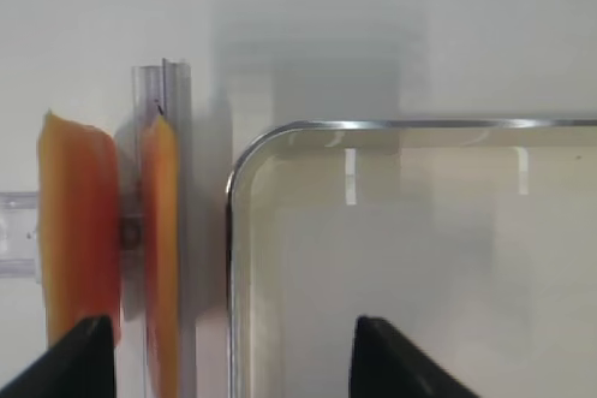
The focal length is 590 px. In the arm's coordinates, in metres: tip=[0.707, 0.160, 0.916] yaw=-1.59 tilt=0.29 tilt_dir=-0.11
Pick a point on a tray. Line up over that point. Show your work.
Tray: pixel (464, 231)
Going straight down, the gripper lands at: (221, 248)
Offset right in the image ≈ 0.101 m
Offset up in the image ≈ 0.006 m
Image right, in the arm's axes = (cos(yaw), sin(yaw)) = (cos(-1.59), sin(-1.59)) = (-0.019, -1.000)
Image up, in the arm's axes = (-sin(yaw), cos(yaw)) = (1.000, -0.019)
Move = offset right · image right + offset up · image up = 0.101 · (-0.019, -1.000) + 0.006 · (1.000, -0.019) = (0.004, -0.101) m
Goal = tip + move = (0.707, 0.160) + (0.004, -0.101) = (0.711, 0.059) m
Distance to move = √(0.004² + (-0.101)²) = 0.101 m
Lined up before moving (within 0.02 m)? 0.101 ≥ 0.02, so no
